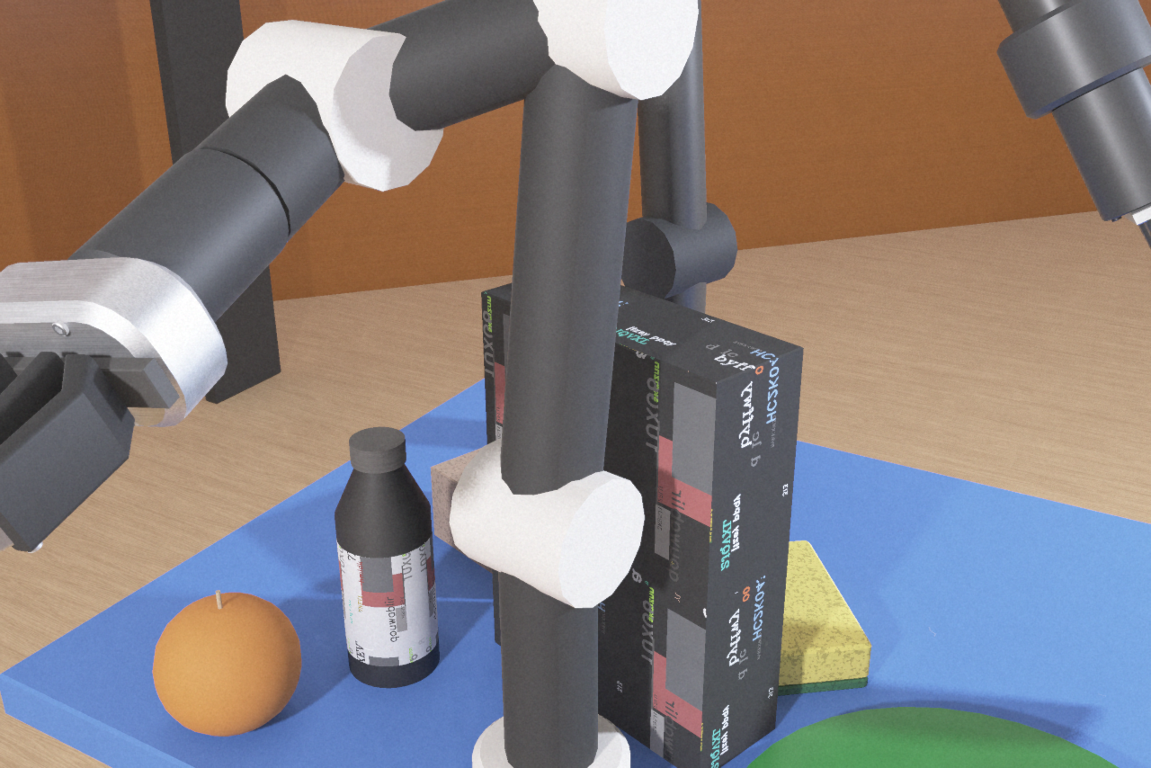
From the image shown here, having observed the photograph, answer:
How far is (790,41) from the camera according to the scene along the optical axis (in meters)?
3.793

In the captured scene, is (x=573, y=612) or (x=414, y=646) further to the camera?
(x=414, y=646)

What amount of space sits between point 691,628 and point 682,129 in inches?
15.15

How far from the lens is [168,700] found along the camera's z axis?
0.630 m

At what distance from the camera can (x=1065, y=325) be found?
337.8 centimetres

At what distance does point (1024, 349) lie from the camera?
3.226 meters

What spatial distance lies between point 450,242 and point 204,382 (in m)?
3.365

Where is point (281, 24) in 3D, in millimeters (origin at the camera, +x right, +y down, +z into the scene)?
(-115, -141, 481)

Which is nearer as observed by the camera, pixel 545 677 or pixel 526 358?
pixel 526 358

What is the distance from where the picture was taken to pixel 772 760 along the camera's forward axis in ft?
2.023

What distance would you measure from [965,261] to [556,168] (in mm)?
3658

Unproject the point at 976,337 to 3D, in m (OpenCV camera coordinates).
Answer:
(1.078, -0.125, 3.303)

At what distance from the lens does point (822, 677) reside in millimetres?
683

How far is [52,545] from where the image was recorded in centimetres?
235.4

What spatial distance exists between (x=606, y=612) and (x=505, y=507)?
0.469 ft

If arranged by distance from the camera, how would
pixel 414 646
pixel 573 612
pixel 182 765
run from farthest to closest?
pixel 414 646
pixel 182 765
pixel 573 612

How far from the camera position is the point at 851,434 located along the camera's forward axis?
2770mm
